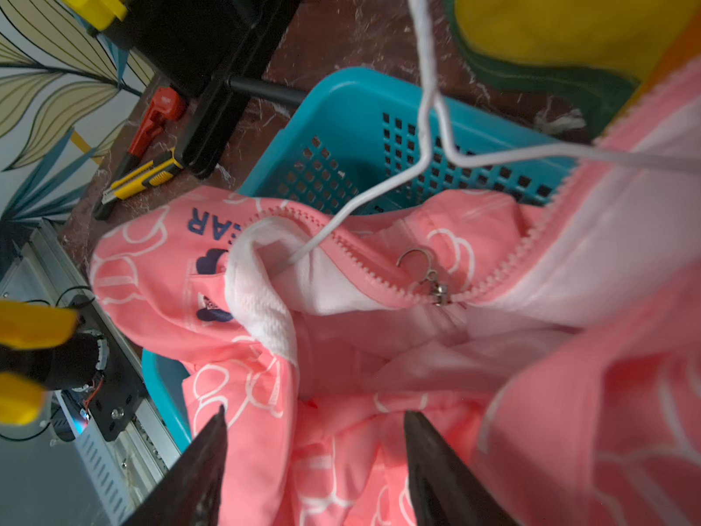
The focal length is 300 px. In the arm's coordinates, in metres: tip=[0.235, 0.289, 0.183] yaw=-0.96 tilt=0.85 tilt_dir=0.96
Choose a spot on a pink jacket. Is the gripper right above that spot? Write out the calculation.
Pink jacket: pixel (402, 364)
Going straight down, the gripper lands at: (351, 408)
Gap right in the picture ≈ 0.019 m
Gap up in the picture ≈ 0.018 m
Picture right, in the arm's axes = (cos(yaw), sin(yaw)) = (cos(-0.96), sin(-0.96)) = (0.574, -0.819)
Picture up, in the arm's axes = (-sin(yaw), cos(yaw)) = (0.819, 0.574)
Move = gap right × picture right + gap up × picture up = 0.019 × (0.574, -0.819) + 0.018 × (0.819, 0.574) = (0.026, -0.005) m
New position = tip + move = (0.235, 0.289) + (0.026, -0.005) = (0.261, 0.284) m
Length of the move = √(0.026² + (-0.005)²) = 0.026 m
Lined up (within 0.02 m)? 0.026 ≥ 0.02, so no
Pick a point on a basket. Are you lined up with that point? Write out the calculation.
Basket: pixel (346, 113)
Going straight down, the gripper lands at: (351, 408)
Gap right in the picture ≈ -0.007 m
Gap up in the picture ≈ 0.187 m
Picture right, in the arm's axes = (cos(yaw), sin(yaw)) = (cos(-0.96), sin(-0.96)) = (0.574, -0.819)
Picture up, in the arm's axes = (-sin(yaw), cos(yaw)) = (0.819, 0.574)
Move = gap right × picture right + gap up × picture up = -0.007 × (0.574, -0.819) + 0.187 × (0.819, 0.574) = (0.149, 0.113) m
New position = tip + move = (0.235, 0.289) + (0.149, 0.113) = (0.384, 0.402) m
Length of the move = √(0.149² + 0.113²) = 0.187 m
Lined up (within 0.02 m)? 0.187 ≥ 0.02, so no
